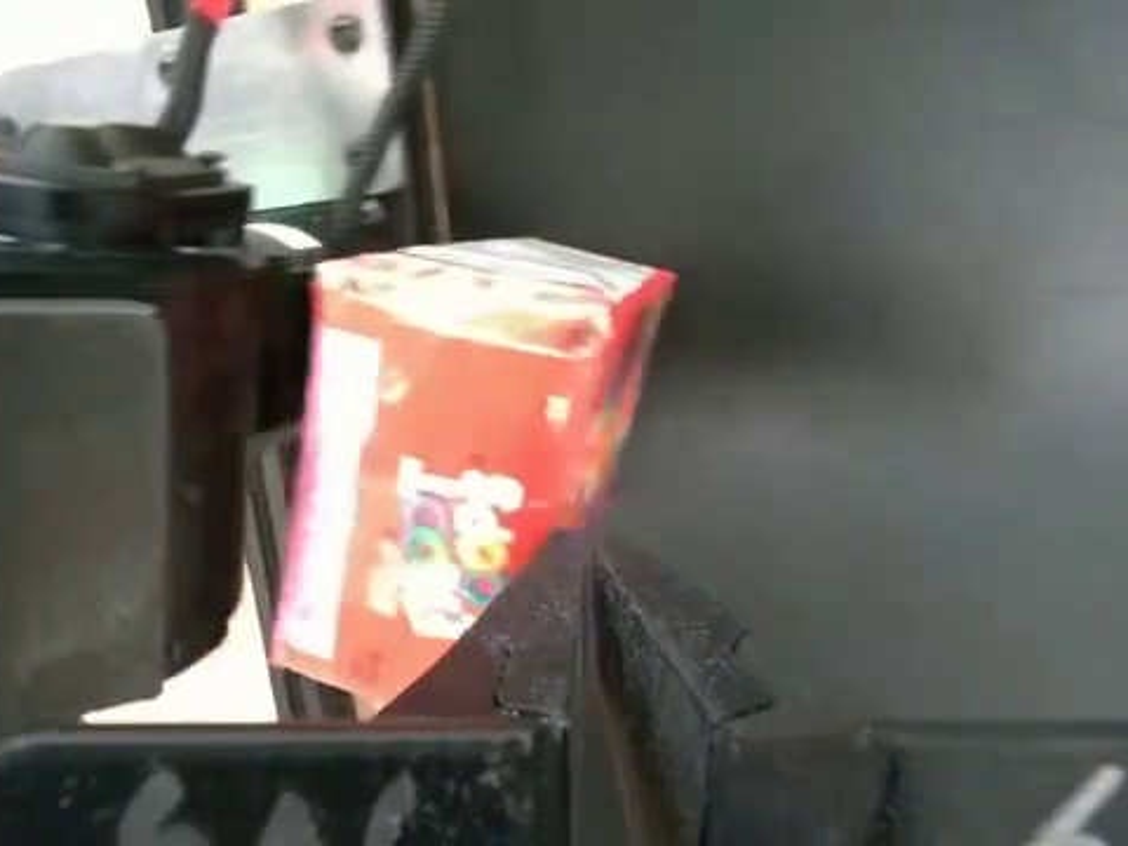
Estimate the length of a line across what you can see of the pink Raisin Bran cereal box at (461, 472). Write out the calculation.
True span ≈ 4.8 cm
Endpoints: (303, 434), (588, 504)
Span in the image = √((588 - 303)² + (504 - 434)²) = 293 px
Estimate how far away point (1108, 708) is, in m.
0.21
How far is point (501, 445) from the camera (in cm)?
11.3
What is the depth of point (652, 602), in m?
0.08
